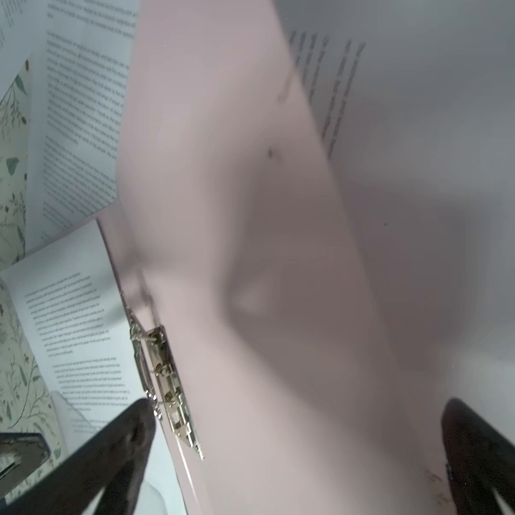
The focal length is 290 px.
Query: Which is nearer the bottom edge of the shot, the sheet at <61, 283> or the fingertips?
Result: the fingertips
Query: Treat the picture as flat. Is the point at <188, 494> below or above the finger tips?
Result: below
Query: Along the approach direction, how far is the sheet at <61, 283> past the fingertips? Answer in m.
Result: roughly 0.199 m
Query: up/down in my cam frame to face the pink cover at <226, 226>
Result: up
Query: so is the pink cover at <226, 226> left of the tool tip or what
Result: yep
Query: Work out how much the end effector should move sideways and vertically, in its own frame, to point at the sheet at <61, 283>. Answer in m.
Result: 0.248 m left and 0.078 m down
